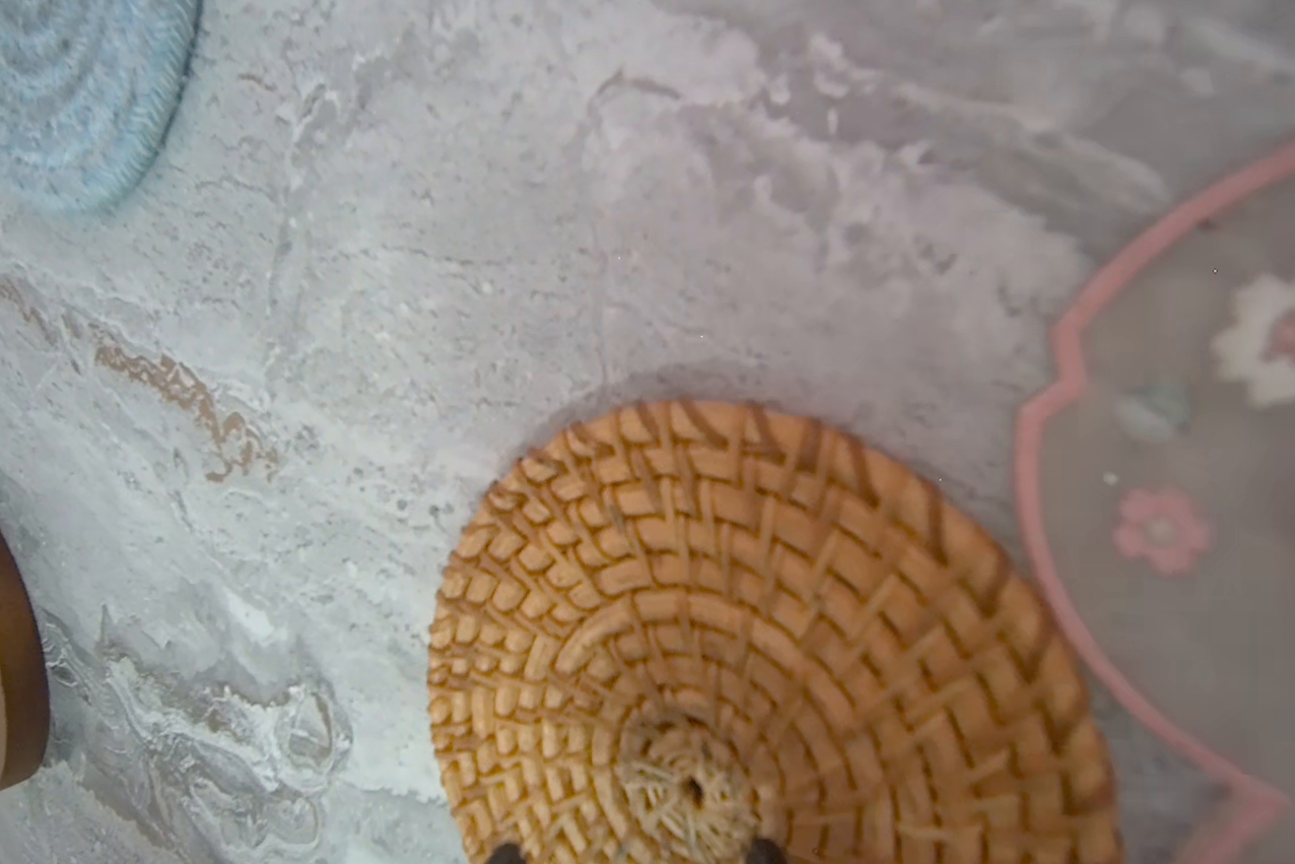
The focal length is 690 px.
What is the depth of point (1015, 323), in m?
0.078
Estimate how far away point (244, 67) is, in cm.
13.1
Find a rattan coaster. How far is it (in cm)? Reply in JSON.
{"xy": [757, 636], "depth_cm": 9.5}
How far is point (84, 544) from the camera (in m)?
0.192
